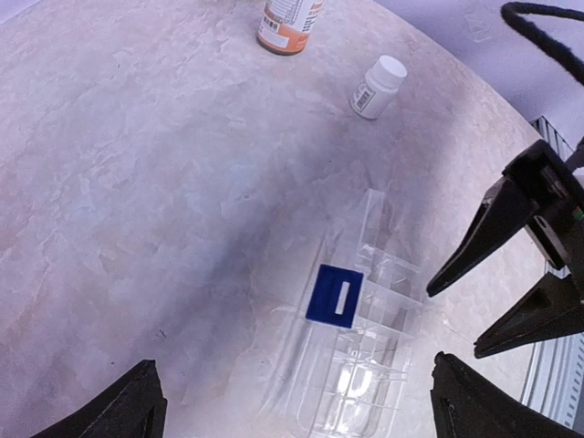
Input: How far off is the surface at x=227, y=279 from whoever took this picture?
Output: approximately 20cm
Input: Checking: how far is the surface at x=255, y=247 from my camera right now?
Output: approximately 21cm
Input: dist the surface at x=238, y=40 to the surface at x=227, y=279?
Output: approximately 25cm
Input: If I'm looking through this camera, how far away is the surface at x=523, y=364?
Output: approximately 24cm
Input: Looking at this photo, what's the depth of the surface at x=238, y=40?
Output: approximately 30cm
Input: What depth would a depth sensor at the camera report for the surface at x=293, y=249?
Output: approximately 22cm
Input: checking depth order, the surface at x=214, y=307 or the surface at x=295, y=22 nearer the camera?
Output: the surface at x=214, y=307
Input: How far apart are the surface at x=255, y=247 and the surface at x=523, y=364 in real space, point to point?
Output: approximately 28cm
